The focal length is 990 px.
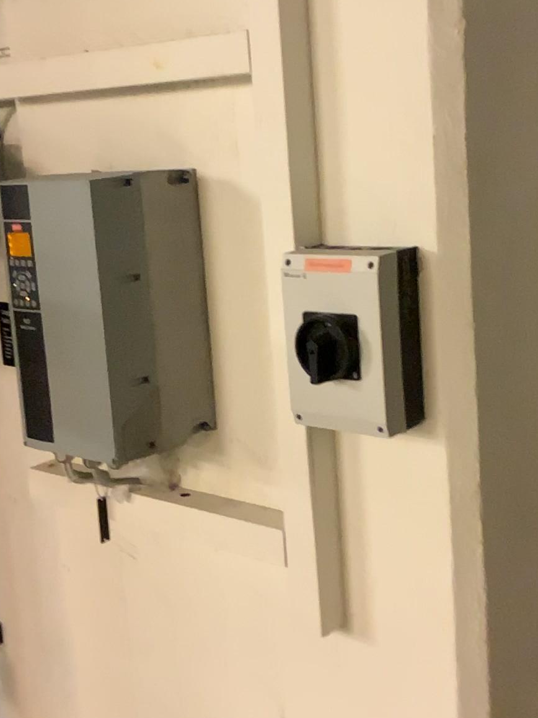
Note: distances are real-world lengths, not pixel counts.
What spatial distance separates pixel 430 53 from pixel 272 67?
214 millimetres

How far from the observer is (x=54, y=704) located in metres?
2.17

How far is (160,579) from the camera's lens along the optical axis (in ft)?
5.74

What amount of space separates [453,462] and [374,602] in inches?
10.8

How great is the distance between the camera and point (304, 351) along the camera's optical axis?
1.31 metres

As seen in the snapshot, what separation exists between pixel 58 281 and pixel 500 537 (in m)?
0.72

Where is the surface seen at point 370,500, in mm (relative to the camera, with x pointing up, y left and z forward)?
(-200, -144, 1412)

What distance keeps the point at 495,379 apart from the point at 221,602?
0.63 m

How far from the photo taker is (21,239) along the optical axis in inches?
77.7

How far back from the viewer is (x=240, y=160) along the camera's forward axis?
1417 mm

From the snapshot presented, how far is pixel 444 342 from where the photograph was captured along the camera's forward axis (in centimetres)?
126

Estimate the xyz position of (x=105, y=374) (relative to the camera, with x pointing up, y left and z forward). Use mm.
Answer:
(-22, 237, 1450)

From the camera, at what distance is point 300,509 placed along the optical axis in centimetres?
150

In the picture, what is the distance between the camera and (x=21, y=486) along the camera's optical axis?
2097 mm

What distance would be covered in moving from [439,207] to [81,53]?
702 mm

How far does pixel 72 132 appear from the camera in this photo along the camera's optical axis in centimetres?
167

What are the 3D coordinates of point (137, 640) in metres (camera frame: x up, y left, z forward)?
(-0.51, 0.24, 1.84)
